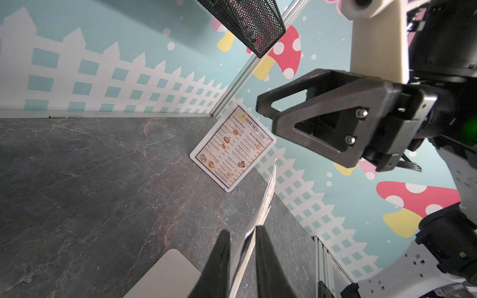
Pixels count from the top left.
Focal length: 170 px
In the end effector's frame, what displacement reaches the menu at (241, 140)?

0.2 cm to the right, then 12.6 cm down, then 38.9 cm forward

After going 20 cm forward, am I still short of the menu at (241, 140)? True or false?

true

